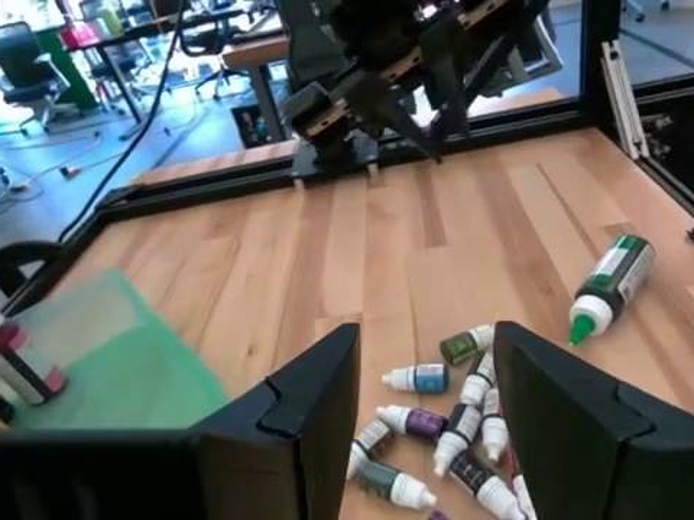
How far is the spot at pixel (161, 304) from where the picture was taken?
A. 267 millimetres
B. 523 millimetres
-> B
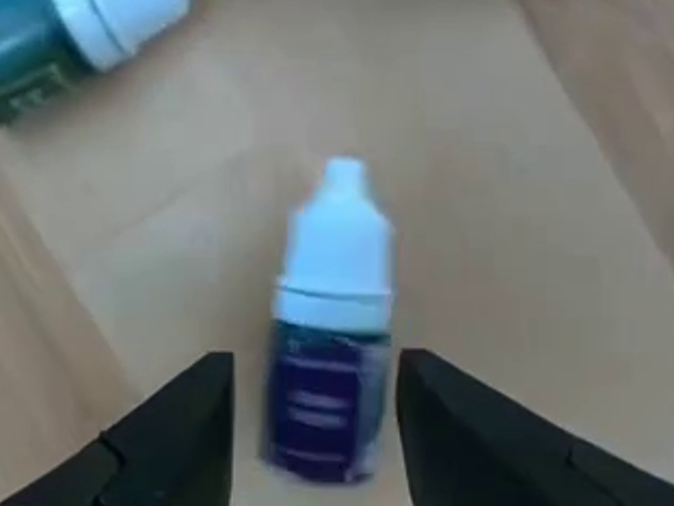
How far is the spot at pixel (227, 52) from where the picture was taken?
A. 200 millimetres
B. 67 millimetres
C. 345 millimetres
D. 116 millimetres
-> D
